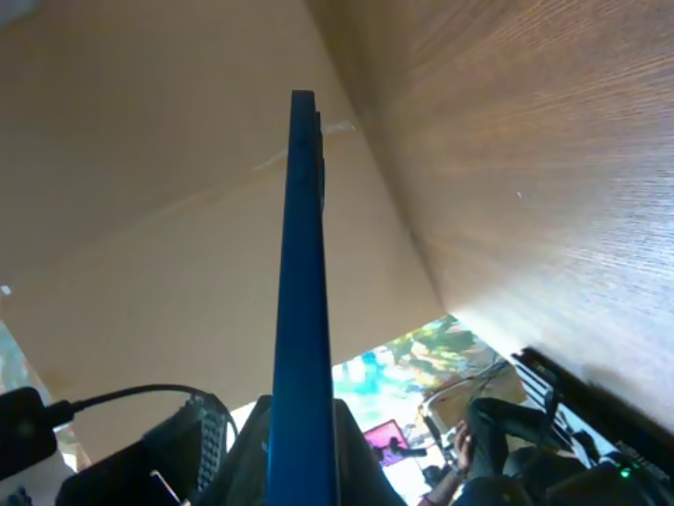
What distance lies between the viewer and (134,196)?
82.2 centimetres

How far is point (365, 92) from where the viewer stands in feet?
2.31

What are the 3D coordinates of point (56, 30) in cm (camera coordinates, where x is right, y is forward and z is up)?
(-48.3, 75.4, 38.4)

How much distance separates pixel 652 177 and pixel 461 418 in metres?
2.34

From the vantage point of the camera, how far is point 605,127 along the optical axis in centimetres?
24.9

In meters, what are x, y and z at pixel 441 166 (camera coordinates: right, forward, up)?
(0.119, 0.528, 0.099)

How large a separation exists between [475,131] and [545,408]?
10.89 inches

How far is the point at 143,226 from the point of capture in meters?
0.84

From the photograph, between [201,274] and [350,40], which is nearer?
[350,40]

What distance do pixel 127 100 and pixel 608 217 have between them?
30.49 inches

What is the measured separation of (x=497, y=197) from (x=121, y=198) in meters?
0.68

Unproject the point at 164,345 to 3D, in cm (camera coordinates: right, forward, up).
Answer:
(-34.2, 88.8, -18.3)

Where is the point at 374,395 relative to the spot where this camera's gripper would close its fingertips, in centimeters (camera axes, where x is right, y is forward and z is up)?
(22.3, 262.8, -81.2)

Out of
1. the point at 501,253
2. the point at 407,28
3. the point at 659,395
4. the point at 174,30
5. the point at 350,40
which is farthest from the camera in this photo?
the point at 174,30

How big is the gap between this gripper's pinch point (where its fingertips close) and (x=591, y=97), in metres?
0.24

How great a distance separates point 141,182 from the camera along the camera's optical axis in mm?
817

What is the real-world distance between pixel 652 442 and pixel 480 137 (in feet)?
0.88

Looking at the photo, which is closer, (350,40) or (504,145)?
(504,145)

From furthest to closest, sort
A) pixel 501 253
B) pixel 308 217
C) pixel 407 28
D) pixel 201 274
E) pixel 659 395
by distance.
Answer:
1. pixel 201 274
2. pixel 501 253
3. pixel 407 28
4. pixel 659 395
5. pixel 308 217

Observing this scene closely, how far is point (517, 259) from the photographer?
444 millimetres

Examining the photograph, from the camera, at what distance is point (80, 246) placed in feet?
2.75

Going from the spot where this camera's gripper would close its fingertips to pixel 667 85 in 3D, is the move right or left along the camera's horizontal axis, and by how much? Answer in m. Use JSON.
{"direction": "right", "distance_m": 0.147}

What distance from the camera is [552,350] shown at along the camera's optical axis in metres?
0.47

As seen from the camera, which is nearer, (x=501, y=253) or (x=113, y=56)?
(x=501, y=253)

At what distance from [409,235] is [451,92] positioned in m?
0.47

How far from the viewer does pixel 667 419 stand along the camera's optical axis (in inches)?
12.81

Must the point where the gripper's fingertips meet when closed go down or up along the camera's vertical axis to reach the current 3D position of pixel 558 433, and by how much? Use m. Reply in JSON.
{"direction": "down", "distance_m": 0.142}
